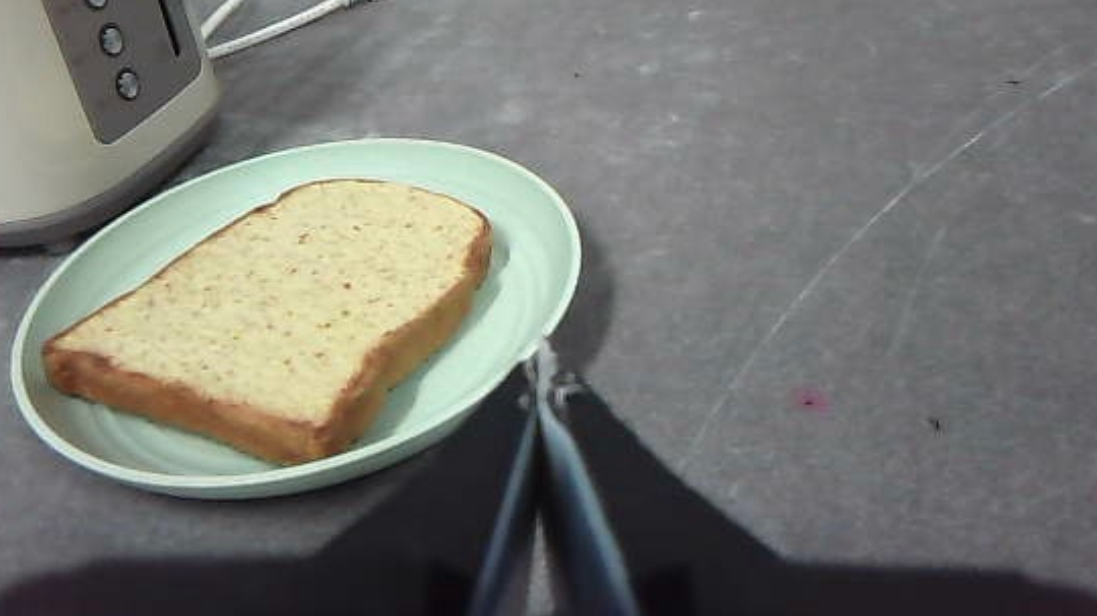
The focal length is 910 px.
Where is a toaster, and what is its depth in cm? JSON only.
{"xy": [49, 86], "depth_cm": 36.5}
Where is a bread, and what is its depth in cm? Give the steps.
Position in the image: (267, 342)
Endpoints: (157, 419), (478, 212)
Size in the image = sqrt((478 - 157)^2 + (419 - 212)^2) = 382 px
Actual size ≈ 13.4 cm
Distance = focal length * actual size / size in the image = 910 * 13.4 / 382 = 31.9 cm
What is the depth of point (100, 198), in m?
0.400
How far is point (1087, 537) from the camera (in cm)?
24.2
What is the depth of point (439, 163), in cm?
39.5
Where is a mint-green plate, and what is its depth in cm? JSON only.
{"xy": [519, 305], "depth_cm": 34.0}
